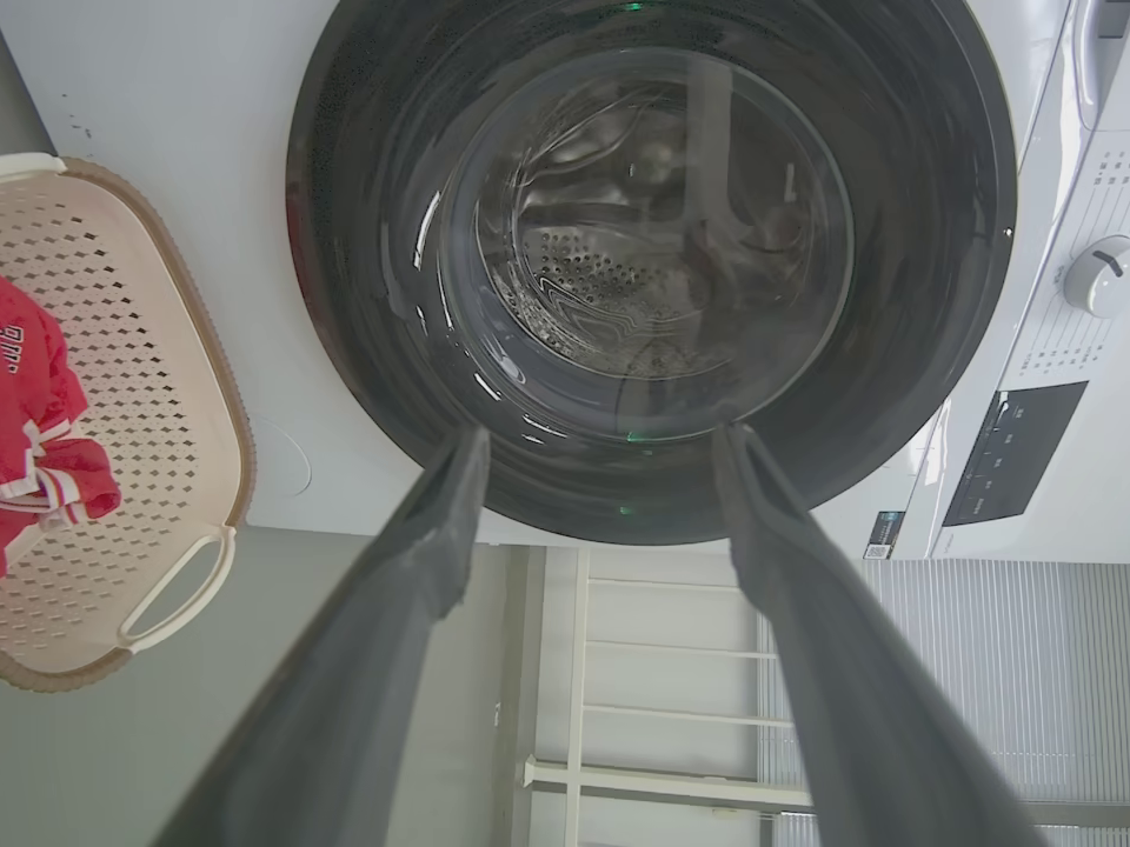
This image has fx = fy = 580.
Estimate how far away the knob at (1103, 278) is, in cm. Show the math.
True span ≈ 5.9 cm
Opposite edges: (1085, 310), (1128, 238)
Apparent span = sqrt((1128 - 1085)^2 + (310 - 238)^2) = 84 px
Distance = focal length * true span / apparent span = 580 * 5.9 / 84 = 40.7 cm
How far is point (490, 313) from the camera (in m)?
0.51
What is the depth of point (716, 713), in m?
2.01
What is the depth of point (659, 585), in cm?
212.7
